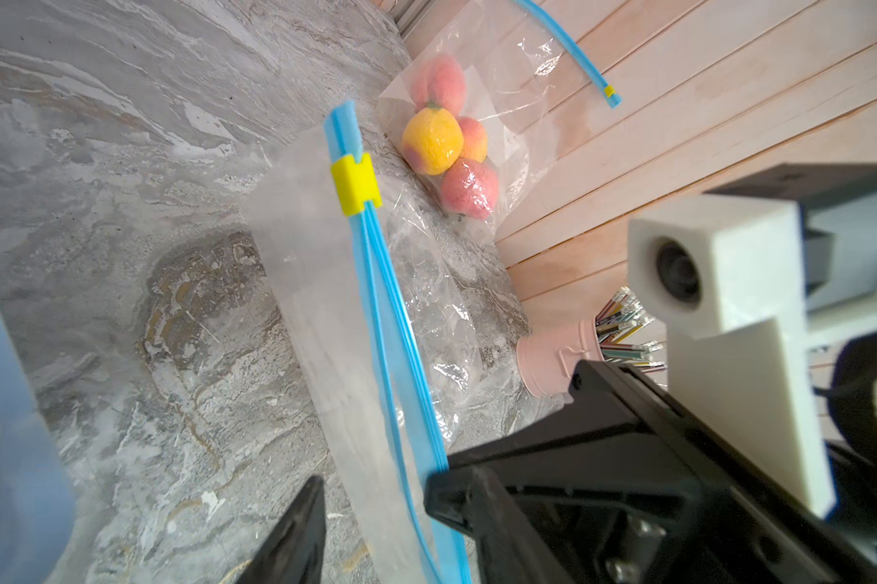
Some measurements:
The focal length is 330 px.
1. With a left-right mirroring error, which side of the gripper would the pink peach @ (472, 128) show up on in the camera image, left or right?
left
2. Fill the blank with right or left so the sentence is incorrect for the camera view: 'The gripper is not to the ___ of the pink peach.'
left
